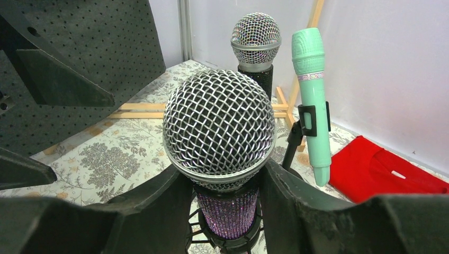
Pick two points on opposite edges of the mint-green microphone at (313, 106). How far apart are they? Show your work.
Real size ≈ 4.2 cm
Edge pixels: (298, 108), (328, 106)
Size in the image = √((328 - 298)² + (108 - 106)²) = 30 px
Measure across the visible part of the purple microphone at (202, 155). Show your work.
Real size ≈ 4.0 cm
Edge pixels: (165, 149), (261, 166)
Size in the image = √((261 - 165)² + (166 - 149)²) = 97 px
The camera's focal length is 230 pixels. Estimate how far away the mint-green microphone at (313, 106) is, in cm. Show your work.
Distance from the camera = focal length × real size / size in the image = 230 × 4.2 / 30 = 32.2 cm
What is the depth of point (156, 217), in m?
0.072
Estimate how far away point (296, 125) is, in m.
0.372
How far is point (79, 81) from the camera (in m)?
0.193
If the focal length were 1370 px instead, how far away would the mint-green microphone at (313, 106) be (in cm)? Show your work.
Distance from the camera = focal length × real size / size in the image = 1370 × 4.2 / 30 = 191.8 cm
